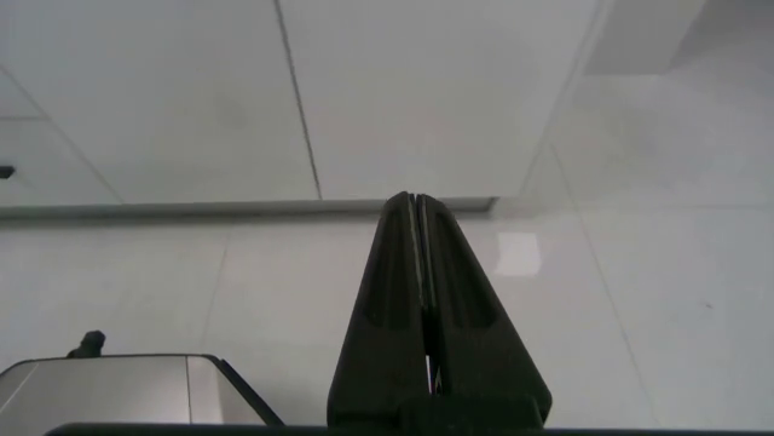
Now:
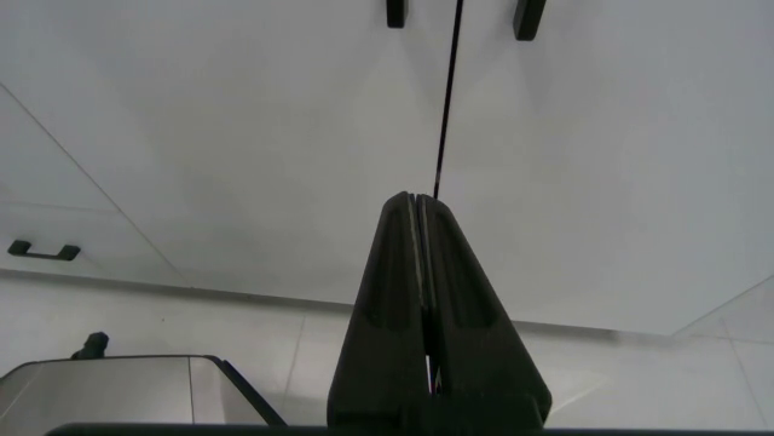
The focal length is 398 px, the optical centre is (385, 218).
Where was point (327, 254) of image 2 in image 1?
[233, 150]
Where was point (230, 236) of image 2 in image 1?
[147, 137]
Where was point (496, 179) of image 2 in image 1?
[336, 46]
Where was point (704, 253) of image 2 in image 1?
[515, 107]
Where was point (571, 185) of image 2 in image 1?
[392, 46]
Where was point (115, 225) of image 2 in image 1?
[44, 135]
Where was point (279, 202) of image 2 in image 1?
[179, 90]
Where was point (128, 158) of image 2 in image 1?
[43, 50]
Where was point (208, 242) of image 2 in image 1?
[130, 147]
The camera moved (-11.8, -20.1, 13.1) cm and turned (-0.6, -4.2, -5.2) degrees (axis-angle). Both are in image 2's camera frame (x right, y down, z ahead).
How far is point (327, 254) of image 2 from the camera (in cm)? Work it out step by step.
Match in image 1: (233, 150)
Lens distortion: small
Corrected for the turn = (233, 150) rotated by (0.6, 4.2, 5.2) degrees = (272, 135)
Parallax in y = 135 - 254 = -119 px
Pixels from centre = 135 - 218 = -83 px
Depth = (focal length × move down - pixels from centre × move ahead) / parallax = (398 × (-20.1) - (-83) × 13.1) / (-119) = (-7999.8 - (-1087.3)) / (-119) = -6912.5 / (-119) = 58.1 cm
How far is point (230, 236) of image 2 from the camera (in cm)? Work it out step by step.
Match in image 1: (147, 137)
Lens distortion: small
Corrected for the turn = (147, 137) rotated by (0.6, 4.2, 5.2) degrees = (193, 117)
Parallax in y = 117 - 236 = -119 px
Pixels from centre = 117 - 218 = -101 px
Depth = (focal length × move down - pixels from centre × move ahead) / parallax = (398 × (-20.1) - (-101) × 13.1) / (-119) = (-7999.8 - (-1323.1)) / (-119) = -6676.7 / (-119) = 56.1 cm
